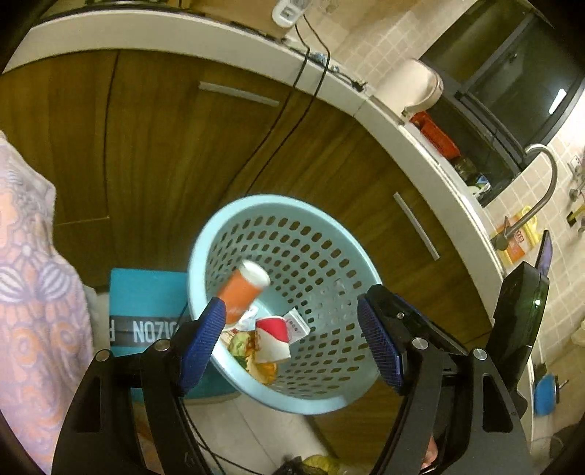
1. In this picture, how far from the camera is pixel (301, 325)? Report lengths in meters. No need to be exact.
0.37m
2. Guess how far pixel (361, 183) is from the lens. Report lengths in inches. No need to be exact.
17in
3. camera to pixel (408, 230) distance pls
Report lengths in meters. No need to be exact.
0.37m
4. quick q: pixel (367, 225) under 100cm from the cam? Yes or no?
yes
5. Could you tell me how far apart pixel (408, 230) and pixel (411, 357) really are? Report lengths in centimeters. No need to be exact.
35cm
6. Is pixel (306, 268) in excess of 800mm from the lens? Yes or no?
no
